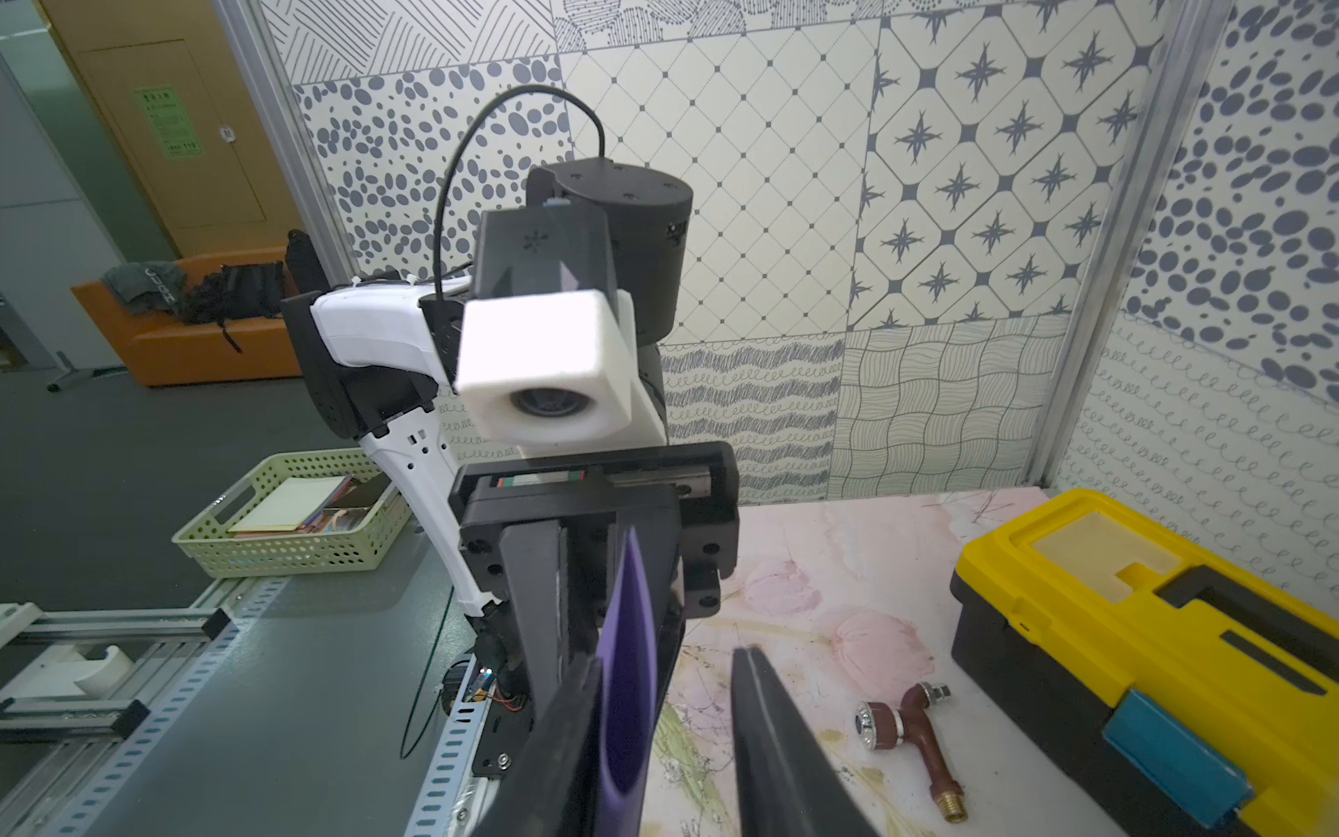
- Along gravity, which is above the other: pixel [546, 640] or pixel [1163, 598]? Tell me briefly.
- Of pixel [546, 640] and pixel [1163, 598], pixel [546, 640] is higher.
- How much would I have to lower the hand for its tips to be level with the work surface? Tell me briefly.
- The fingertips are 43.9 cm off the work surface.
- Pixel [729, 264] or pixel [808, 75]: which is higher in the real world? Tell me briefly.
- The one that's higher is pixel [808, 75].
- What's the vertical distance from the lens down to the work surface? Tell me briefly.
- The lens's height over the work surface is 53.1 cm.
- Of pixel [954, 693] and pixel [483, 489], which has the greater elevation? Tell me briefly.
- The one that's higher is pixel [483, 489].
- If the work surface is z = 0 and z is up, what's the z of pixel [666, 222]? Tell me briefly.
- Pixel [666, 222] is 49.6 cm above the work surface.
